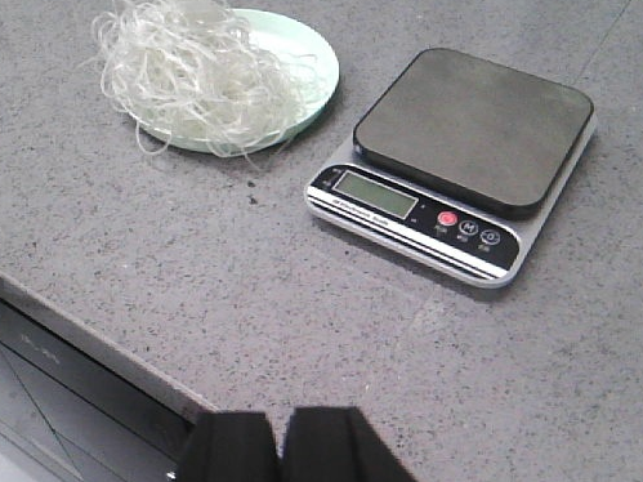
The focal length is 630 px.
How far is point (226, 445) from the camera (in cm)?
10.0
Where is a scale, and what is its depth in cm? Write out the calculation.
Location: (451, 174)
Opposite edges: (364, 116), (555, 201)
Span in pixels = √((555 − 364)² + (201 − 116)²) = 209 px
Real span ≈ 14.1 cm
Depth = focal length × real span ÷ span in pixels = 630 × 14.1 ÷ 209 = 42.5 cm
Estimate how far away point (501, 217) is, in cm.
41.2
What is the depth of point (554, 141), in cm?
43.8
